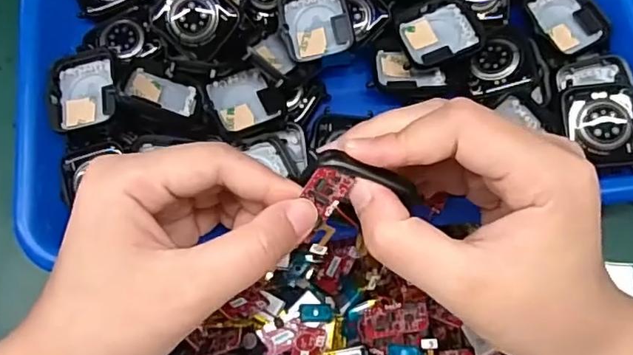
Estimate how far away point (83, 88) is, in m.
0.28
